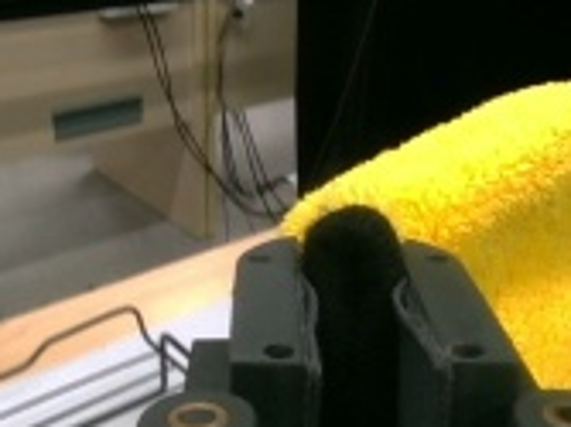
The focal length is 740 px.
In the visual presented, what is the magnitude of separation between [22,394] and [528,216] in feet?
1.287

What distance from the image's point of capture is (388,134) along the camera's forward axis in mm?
1674

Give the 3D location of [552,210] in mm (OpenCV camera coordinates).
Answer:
(48, 0, 134)

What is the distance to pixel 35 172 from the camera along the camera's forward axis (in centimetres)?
224.2

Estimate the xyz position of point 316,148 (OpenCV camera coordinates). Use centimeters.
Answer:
(6.7, -14.2, 166.6)

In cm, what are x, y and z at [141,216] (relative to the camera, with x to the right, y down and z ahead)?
(-39.2, 1.1, 202.2)

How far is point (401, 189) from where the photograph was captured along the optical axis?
10.8 cm

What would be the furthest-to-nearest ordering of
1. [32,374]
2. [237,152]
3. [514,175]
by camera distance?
[237,152], [32,374], [514,175]

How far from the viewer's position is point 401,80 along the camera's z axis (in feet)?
5.320

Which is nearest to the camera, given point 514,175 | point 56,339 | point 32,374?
point 514,175

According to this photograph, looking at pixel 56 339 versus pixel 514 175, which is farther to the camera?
pixel 56 339

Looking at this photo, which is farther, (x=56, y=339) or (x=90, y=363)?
(x=56, y=339)

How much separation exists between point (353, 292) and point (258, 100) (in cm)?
177.0

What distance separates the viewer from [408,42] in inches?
62.56

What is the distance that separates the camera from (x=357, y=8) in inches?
59.71

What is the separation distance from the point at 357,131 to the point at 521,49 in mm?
373

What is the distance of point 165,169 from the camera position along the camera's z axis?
1956 mm

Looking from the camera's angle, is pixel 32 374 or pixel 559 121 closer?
pixel 559 121

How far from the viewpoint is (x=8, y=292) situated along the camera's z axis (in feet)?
5.444

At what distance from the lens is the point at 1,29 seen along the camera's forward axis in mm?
1415

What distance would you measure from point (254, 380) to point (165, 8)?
1.603m

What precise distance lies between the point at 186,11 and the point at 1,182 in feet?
2.919

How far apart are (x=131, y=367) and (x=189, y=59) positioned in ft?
4.217
